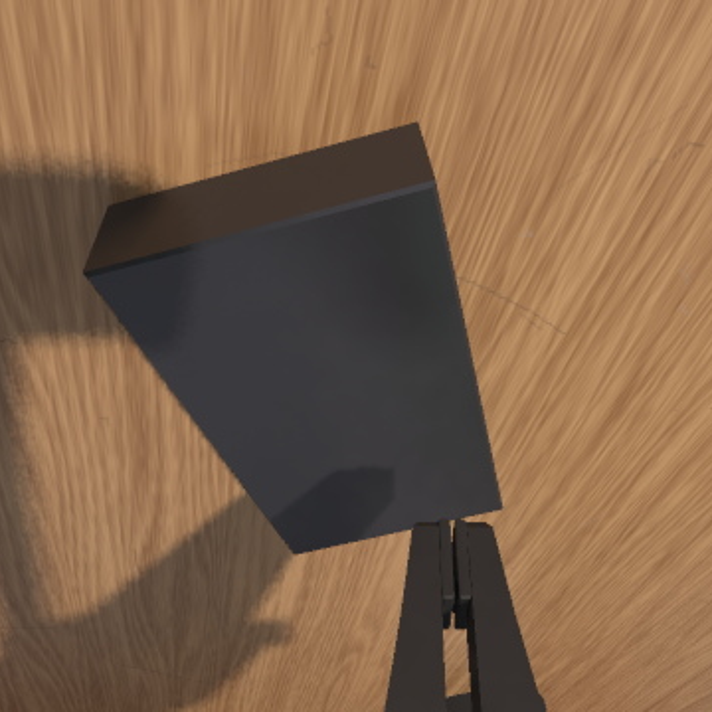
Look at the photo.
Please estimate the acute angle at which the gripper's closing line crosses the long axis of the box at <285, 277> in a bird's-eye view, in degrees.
77
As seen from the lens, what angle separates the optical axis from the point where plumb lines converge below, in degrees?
45
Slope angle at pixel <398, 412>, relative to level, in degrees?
0
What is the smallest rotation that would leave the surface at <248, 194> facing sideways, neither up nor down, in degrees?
0
